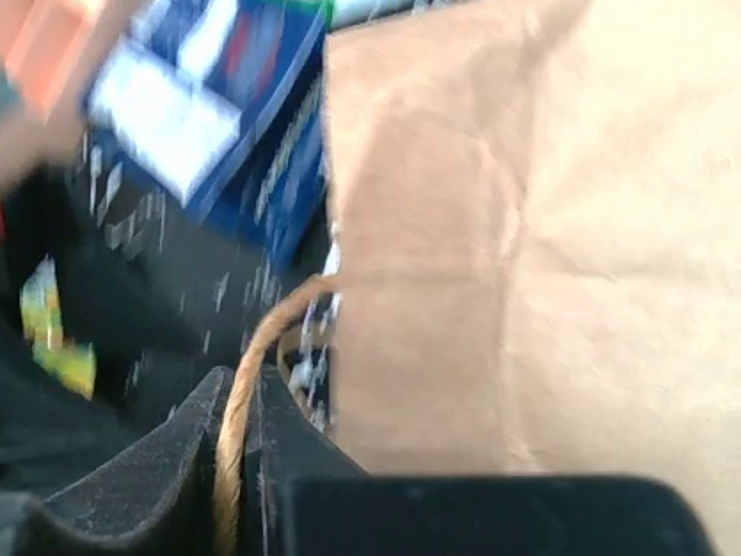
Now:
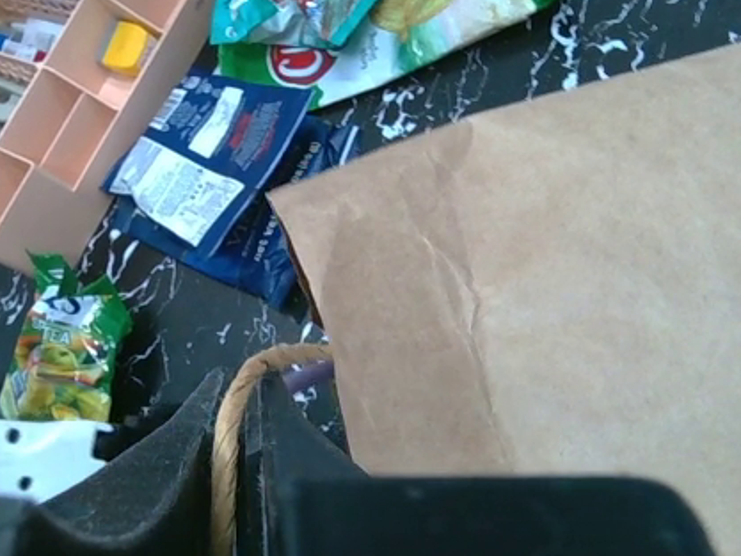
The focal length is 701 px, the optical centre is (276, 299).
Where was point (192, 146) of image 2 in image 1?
[181, 57]
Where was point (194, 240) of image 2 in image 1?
[185, 181]
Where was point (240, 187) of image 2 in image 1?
[238, 116]
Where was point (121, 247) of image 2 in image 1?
[104, 174]
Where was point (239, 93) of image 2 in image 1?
out of view
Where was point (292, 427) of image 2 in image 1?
on the gripper
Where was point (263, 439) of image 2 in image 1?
on the gripper
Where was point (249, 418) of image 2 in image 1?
on the gripper
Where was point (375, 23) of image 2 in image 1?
out of view
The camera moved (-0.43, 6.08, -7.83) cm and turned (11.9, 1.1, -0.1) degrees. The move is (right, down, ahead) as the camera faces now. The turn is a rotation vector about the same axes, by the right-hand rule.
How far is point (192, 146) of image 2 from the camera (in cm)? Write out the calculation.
In image 1: (181, 57)
Lens distortion: small
Corrected for the turn = (181, 57) rotated by (-11.9, -1.1, 0.1) degrees = (172, 211)
Disparity in y = 211 − 146 = 65 px
Pixels from centre = 211 − 299 = -88 px
Depth = (focal length × move down − pixels from centre × move ahead) ÷ disparity = (701 × 6.08 − (-88) × (-7.83)) ÷ 65 = (4262.08 − 689.04) ÷ 65 = 3573.04 ÷ 65 = 55.0 cm
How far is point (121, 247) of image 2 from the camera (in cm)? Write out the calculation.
In image 1: (104, 174)
Lens distortion: small
Corrected for the turn = (104, 174) rotated by (-11.9, -1.1, 0.1) degrees = (92, 320)
Disparity in y = 320 − 247 = 73 px
Pixels from centre = 320 − 299 = 21 px
Depth = (focal length × move down − pixels from centre × move ahead) ÷ disparity = (701 × 6.08 − 21 × (-7.83)) ÷ 73 = (4262.08 − (-164.43)) ÷ 73 = 4426.51 ÷ 73 = 60.6 cm
